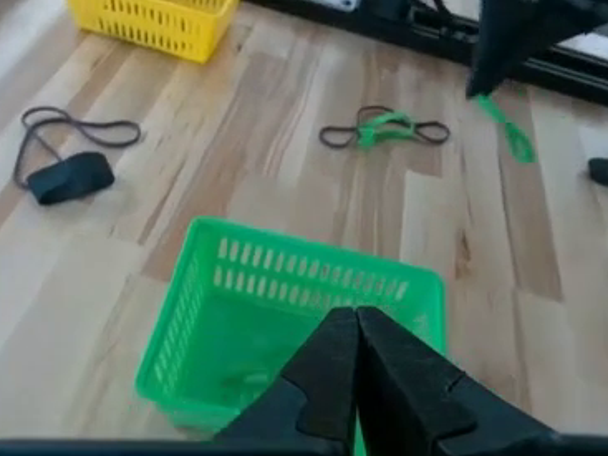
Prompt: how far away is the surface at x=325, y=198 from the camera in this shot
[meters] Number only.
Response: 0.425

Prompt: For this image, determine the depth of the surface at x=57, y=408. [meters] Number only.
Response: 0.284

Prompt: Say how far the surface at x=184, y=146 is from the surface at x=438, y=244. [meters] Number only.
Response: 0.214

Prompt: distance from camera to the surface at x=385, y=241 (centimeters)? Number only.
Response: 40.8

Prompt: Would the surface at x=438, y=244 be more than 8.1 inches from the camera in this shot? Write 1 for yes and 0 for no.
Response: 1

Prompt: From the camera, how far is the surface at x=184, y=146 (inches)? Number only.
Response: 17.0

